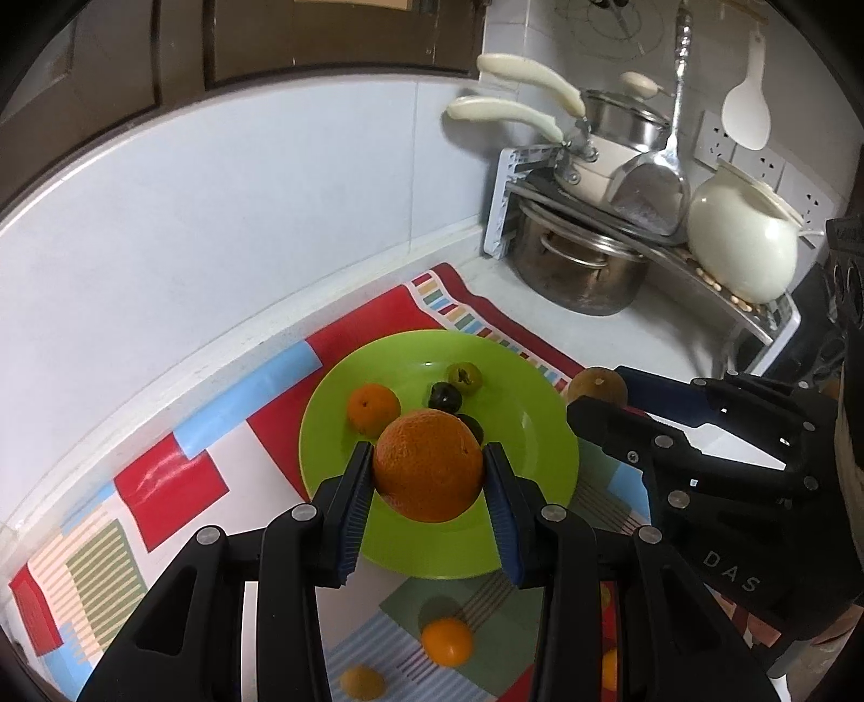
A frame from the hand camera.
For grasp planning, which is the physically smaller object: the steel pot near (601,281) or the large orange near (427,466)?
The large orange

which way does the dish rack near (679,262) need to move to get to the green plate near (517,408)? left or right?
Left

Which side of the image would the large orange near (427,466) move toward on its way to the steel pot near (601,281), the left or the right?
Right

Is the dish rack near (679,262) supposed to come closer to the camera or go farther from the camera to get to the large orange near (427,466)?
Closer

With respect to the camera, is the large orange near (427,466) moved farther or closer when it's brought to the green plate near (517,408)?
Farther

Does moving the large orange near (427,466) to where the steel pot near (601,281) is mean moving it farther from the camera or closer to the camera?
Farther

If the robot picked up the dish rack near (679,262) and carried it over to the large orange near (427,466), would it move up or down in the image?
Down

